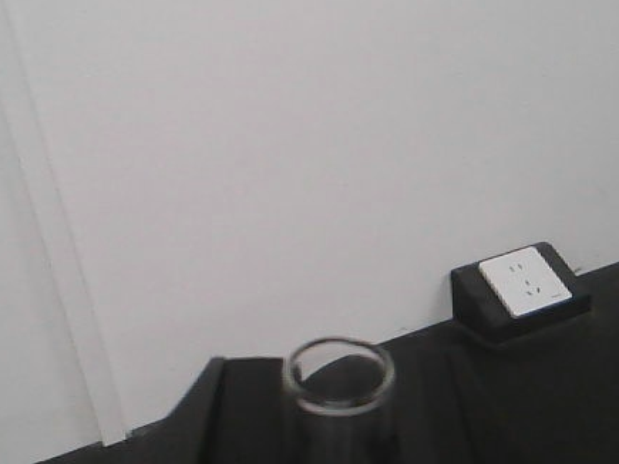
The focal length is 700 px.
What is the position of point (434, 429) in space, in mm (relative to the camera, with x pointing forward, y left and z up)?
(97, -17, -27)

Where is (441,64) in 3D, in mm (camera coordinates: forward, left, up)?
(832, -158, 199)

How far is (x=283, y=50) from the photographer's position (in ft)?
2.489

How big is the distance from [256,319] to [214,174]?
184 millimetres

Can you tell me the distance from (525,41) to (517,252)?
272 mm

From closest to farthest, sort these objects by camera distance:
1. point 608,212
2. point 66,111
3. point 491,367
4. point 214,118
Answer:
point 66,111 → point 214,118 → point 491,367 → point 608,212

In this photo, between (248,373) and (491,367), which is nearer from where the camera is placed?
(248,373)

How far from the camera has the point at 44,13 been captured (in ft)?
2.186

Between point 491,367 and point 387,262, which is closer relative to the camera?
point 491,367

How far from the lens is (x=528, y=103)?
2.925ft

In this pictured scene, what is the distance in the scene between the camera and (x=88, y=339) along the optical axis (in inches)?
30.00

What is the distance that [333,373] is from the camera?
0.108 meters

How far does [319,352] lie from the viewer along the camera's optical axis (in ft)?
0.376

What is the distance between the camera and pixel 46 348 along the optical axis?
0.749 meters

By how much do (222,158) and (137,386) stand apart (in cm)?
27.4

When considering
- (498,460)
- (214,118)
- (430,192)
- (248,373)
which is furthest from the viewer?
(430,192)

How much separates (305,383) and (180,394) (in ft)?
2.466

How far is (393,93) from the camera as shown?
81.8 cm

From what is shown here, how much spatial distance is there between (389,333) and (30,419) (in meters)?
0.431

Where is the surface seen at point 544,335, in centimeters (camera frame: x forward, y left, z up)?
(86.0, -28.9, -12.8)

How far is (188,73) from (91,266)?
22.6 cm

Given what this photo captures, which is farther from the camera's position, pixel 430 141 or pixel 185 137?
pixel 430 141

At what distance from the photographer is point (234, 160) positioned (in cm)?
77.1
